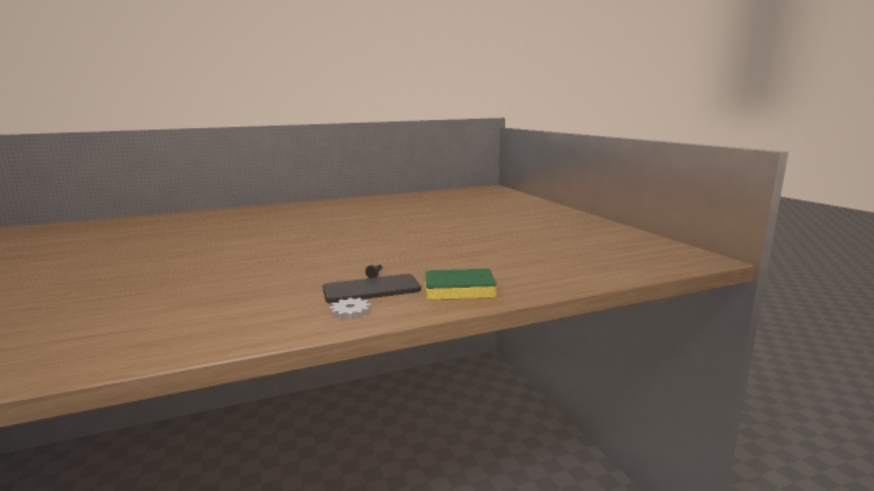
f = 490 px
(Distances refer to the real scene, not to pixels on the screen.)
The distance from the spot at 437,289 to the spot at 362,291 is 0.12 meters.
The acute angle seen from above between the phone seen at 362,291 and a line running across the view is 17°.
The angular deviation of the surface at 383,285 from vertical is 89°.
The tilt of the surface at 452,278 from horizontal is 2°.
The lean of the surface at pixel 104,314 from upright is 90°.
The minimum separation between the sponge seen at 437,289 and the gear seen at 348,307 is 0.09 meters.
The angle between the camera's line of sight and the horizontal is 16°.
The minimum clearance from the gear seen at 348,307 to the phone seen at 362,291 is 0.01 meters.
